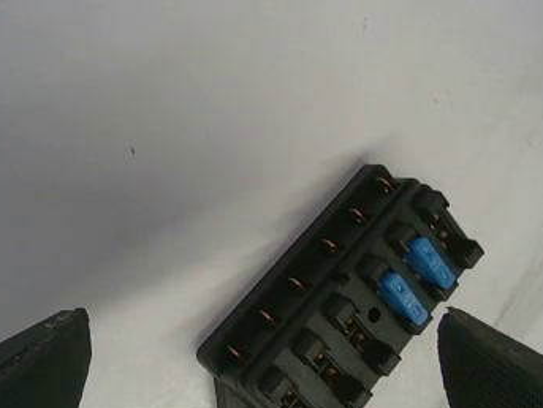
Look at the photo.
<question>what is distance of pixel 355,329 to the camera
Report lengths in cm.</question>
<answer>19.8 centimeters</answer>
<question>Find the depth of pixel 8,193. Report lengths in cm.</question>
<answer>17.6 centimeters</answer>
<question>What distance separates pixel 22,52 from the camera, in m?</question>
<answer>0.178 meters</answer>
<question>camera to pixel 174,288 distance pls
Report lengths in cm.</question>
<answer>19.7 centimeters</answer>
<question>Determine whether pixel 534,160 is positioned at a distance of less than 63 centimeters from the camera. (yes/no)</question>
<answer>Yes</answer>
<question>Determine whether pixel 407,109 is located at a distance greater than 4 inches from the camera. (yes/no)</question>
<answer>Yes</answer>
